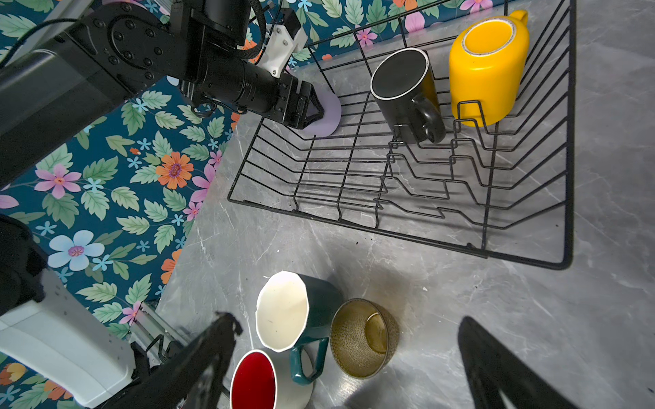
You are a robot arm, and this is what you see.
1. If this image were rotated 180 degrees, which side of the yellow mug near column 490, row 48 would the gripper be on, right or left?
Right
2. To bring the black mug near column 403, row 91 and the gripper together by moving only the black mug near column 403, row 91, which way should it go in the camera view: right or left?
Left
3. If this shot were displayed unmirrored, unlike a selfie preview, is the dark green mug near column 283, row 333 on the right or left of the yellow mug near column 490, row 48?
Left
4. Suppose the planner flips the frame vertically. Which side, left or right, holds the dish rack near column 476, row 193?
Right
